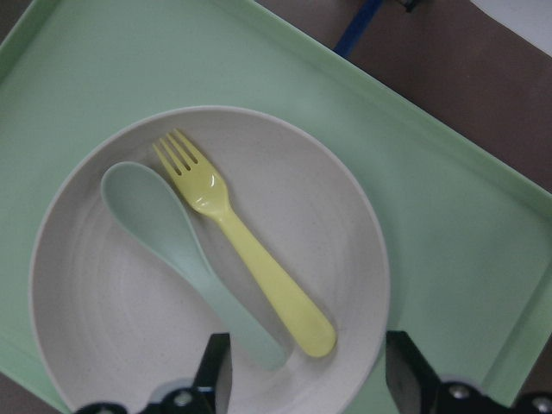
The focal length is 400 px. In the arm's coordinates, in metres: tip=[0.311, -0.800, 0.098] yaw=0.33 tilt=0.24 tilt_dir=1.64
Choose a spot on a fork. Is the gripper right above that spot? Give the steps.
Fork: pixel (194, 176)
Going straight down, the gripper lands at: (291, 323)
Gap right in the image ~ -0.057 m
Gap up in the image ~ 0.088 m
Image right, in the arm's axes = (cos(yaw), sin(yaw)) = (cos(0.33), sin(0.33)) = (0.946, 0.324)
Image up, in the arm's axes = (-sin(yaw), cos(yaw)) = (-0.324, 0.946)
Move = gap right * image right + gap up * image up = -0.057 * (0.946, 0.324) + 0.088 * (-0.324, 0.946) = (-0.082, 0.065) m
New position = tip + move = (0.311, -0.800) + (-0.082, 0.065) = (0.229, -0.735) m
Distance to move = sqrt((-0.082)**2 + 0.065**2) = 0.105 m
Lined up (within 0.02 m)? 0.105 >= 0.02, so no
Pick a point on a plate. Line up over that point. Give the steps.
Plate: pixel (122, 325)
Going straight down, the gripper lands at: (291, 323)
Gap right in the image ~ -0.102 m
Gap up in the image ~ 0.000 m
Image right, in the arm's axes = (cos(yaw), sin(yaw)) = (cos(0.33), sin(0.33)) = (0.946, 0.324)
Image up, in the arm's axes = (-sin(yaw), cos(yaw)) = (-0.324, 0.946)
Move = gap right * image right + gap up * image up = -0.102 * (0.946, 0.324) + 0.000 * (-0.324, 0.946) = (-0.096, -0.033) m
New position = tip + move = (0.311, -0.800) + (-0.096, -0.033) = (0.215, -0.833) m
Distance to move = sqrt((-0.096)**2 + (-0.033)**2) = 0.102 m
Lined up before the move (within 0.02 m)? 0.102 >= 0.02, so no
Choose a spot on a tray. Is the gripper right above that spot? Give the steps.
Tray: pixel (89, 68)
Going straight down, the gripper lands at: (291, 323)
Gap right in the image ~ -0.125 m
Gap up in the image ~ 0.160 m
Image right, in the arm's axes = (cos(yaw), sin(yaw)) = (cos(0.33), sin(0.33)) = (0.946, 0.324)
Image up, in the arm's axes = (-sin(yaw), cos(yaw)) = (-0.324, 0.946)
Move = gap right * image right + gap up * image up = -0.125 * (0.946, 0.324) + 0.160 * (-0.324, 0.946) = (-0.170, 0.111) m
New position = tip + move = (0.311, -0.800) + (-0.170, 0.111) = (0.141, -0.689) m
Distance to move = sqrt((-0.170)**2 + 0.111**2) = 0.203 m
Lined up (within 0.02 m)? 0.203 >= 0.02, so no
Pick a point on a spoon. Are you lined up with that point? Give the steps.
Spoon: pixel (141, 200)
Going straight down, the gripper lands at: (291, 323)
Gap right in the image ~ -0.089 m
Gap up in the image ~ 0.074 m
Image right, in the arm's axes = (cos(yaw), sin(yaw)) = (cos(0.33), sin(0.33)) = (0.946, 0.324)
Image up, in the arm's axes = (-sin(yaw), cos(yaw)) = (-0.324, 0.946)
Move = gap right * image right + gap up * image up = -0.089 * (0.946, 0.324) + 0.074 * (-0.324, 0.946) = (-0.108, 0.041) m
New position = tip + move = (0.311, -0.800) + (-0.108, 0.041) = (0.203, -0.759) m
Distance to move = sqrt((-0.108)**2 + 0.041**2) = 0.116 m
Lined up (within 0.02 m)? 0.116 >= 0.02, so no
